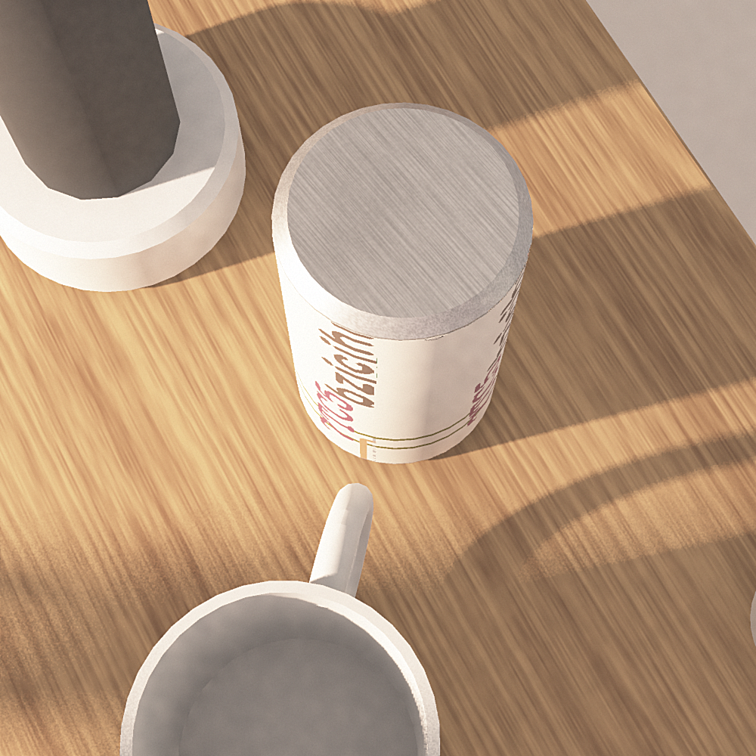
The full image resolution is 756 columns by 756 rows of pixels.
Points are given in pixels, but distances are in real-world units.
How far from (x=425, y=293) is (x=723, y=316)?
16.7 cm

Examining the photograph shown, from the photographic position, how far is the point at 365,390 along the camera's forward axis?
0.369m

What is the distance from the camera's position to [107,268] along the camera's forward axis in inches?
17.23

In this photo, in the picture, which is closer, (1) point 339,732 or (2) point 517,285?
(2) point 517,285

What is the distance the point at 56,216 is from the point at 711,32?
1.292 metres

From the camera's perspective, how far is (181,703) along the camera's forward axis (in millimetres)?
390

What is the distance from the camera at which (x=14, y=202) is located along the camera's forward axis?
1.417 feet

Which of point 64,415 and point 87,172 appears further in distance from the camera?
point 64,415

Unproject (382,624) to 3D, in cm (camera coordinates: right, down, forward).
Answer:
(0.1, 6.2, 33.8)

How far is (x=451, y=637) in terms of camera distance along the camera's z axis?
1.382 feet

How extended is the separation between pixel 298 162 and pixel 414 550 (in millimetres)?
146

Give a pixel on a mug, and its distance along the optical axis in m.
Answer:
[287,667], 0.414 m

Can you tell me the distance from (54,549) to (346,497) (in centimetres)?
11.7

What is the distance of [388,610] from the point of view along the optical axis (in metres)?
0.424

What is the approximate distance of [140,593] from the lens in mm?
426

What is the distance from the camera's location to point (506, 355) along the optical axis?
452mm

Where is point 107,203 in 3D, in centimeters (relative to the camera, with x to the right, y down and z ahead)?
(-8.7, -5.6, 43.2)

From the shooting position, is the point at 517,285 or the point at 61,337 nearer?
the point at 517,285
